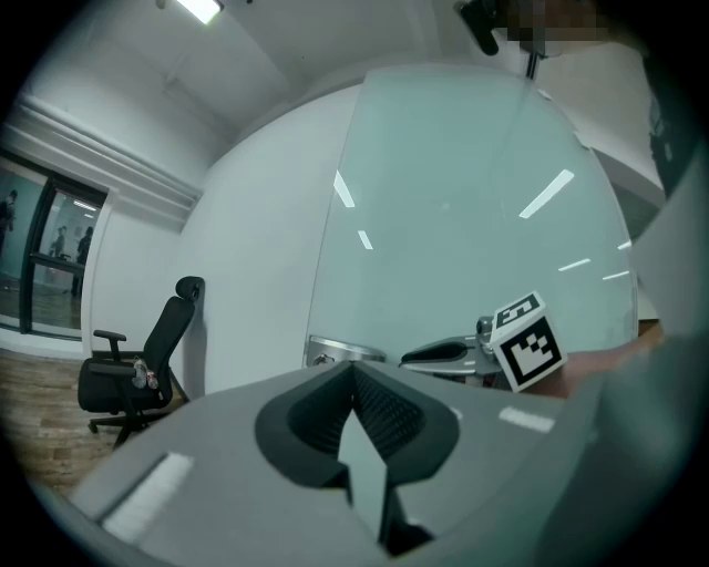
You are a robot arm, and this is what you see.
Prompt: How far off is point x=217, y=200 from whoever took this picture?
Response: 947 mm.

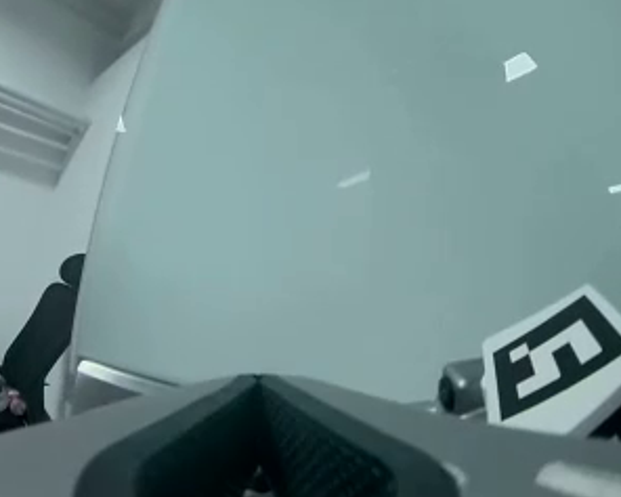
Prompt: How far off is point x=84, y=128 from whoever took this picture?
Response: 1698 mm.

